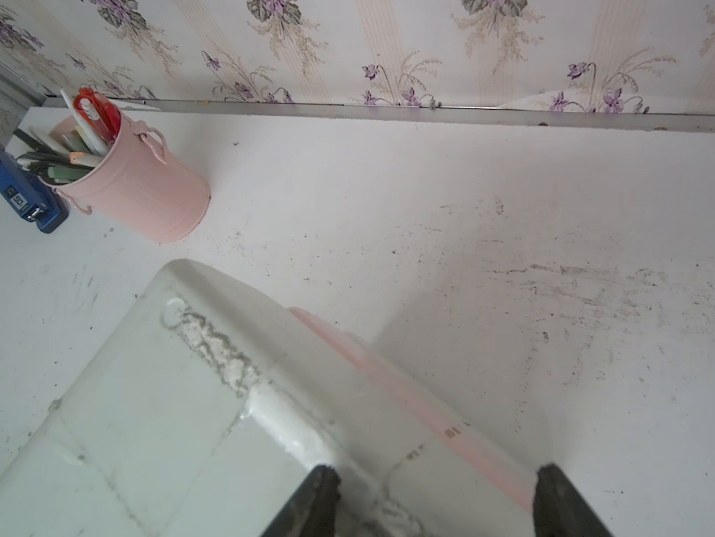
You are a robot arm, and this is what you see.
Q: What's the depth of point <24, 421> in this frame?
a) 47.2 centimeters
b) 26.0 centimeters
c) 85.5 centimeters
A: a
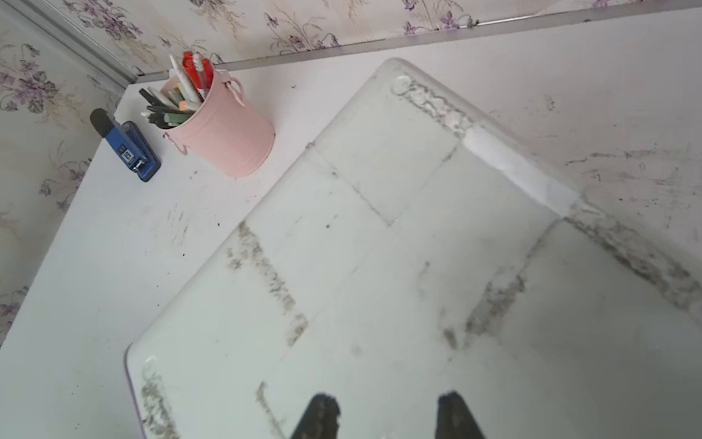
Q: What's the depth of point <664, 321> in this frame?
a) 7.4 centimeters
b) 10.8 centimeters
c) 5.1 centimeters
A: b
